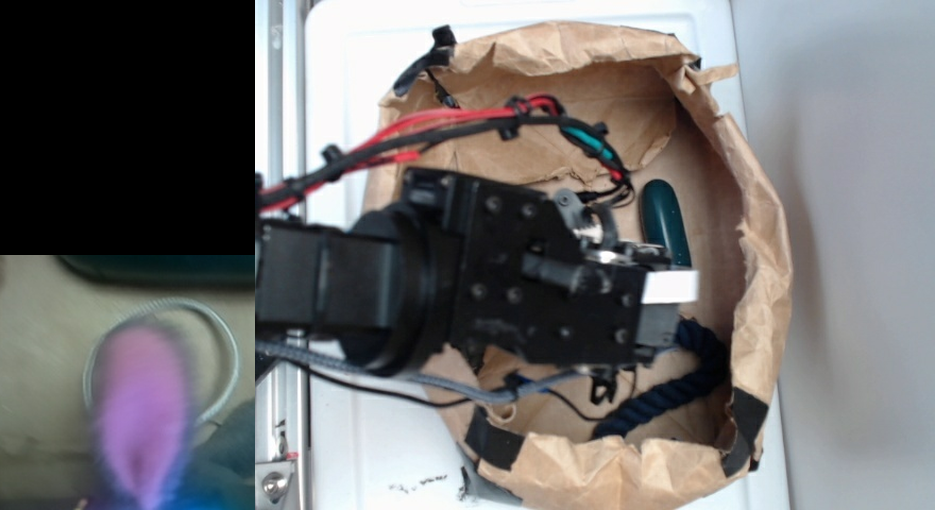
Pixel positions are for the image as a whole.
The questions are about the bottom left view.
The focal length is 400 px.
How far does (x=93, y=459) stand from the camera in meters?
0.087

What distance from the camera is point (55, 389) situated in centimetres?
8.7

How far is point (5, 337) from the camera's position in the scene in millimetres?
86

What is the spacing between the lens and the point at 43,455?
0.280 ft

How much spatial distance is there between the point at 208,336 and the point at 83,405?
33 millimetres

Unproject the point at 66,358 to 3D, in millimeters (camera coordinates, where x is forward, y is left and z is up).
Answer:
(88, 13, 5)

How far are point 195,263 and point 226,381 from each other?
0.096 ft

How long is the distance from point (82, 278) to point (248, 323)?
40 millimetres

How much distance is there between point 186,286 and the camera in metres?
0.092

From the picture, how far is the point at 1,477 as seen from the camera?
83mm

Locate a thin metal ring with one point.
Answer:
(221, 347)

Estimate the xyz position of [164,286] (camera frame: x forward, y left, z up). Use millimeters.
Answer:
(92, -8, 22)

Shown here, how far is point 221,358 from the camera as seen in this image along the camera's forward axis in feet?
0.307

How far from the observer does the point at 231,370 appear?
0.307 ft
